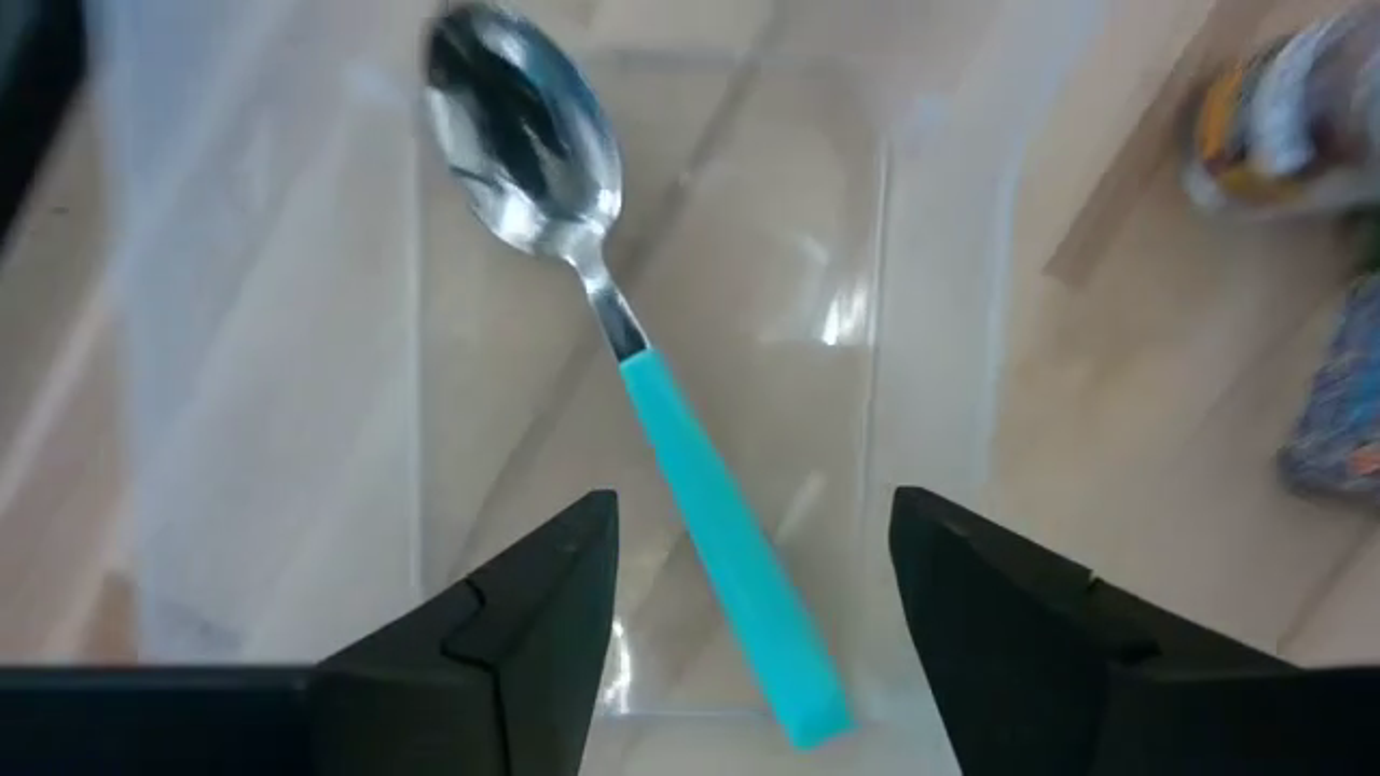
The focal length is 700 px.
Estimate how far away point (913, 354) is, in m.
0.184
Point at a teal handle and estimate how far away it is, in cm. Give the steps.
Location: (768, 617)
Edge pixels: (701, 561), (761, 533)
Span in the image = √((761 - 701)² + (561 - 533)²) = 66 px
Real span ≈ 1.6 cm
Depth = focal length × real span / span in the image = 700 × 1.6 / 66 = 17.0 cm
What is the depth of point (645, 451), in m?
0.184
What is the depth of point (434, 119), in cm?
15.3
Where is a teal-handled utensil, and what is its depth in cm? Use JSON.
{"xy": [514, 115], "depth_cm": 14.7}
